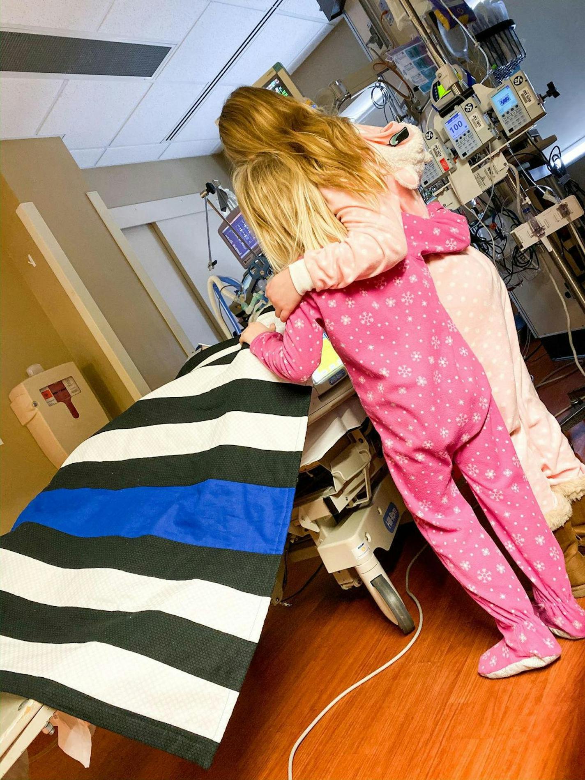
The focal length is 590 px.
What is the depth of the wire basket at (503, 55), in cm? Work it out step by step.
Edges: (492, 25), (513, 73)
Physical size ≈ 26.7 cm
Size in the image = sqrt((513 - 492)^2 + (73 - 25)^2) = 52 px
Depth = focal length * physical size / size in the image = 590 * 26.7 / 52 = 302.9 cm
